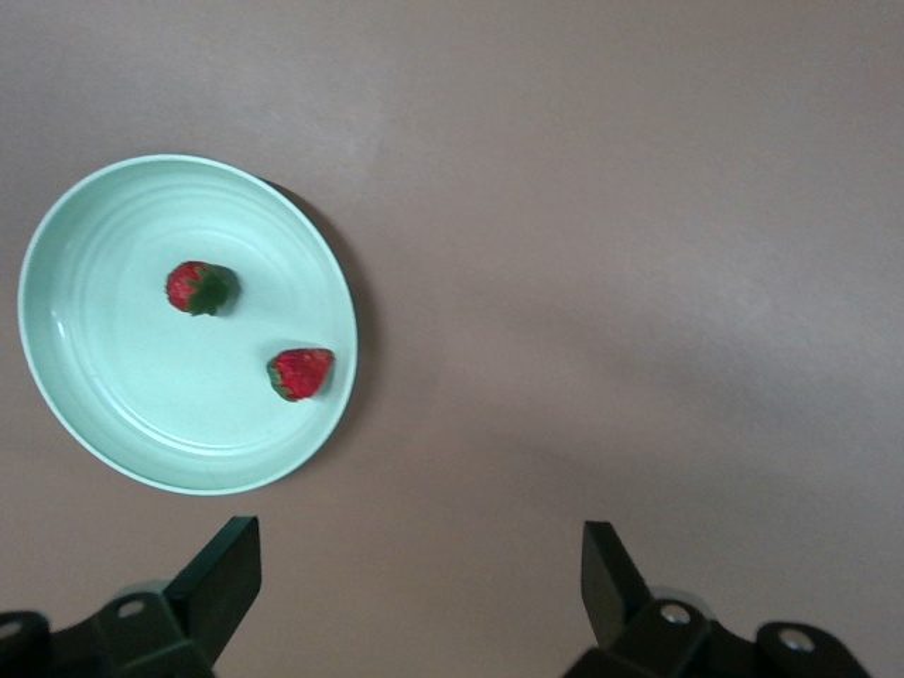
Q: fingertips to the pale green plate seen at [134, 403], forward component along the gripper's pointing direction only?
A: 0.180 m in the pointing direction.
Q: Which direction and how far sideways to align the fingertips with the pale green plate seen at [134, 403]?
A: Roughly 0.193 m left.
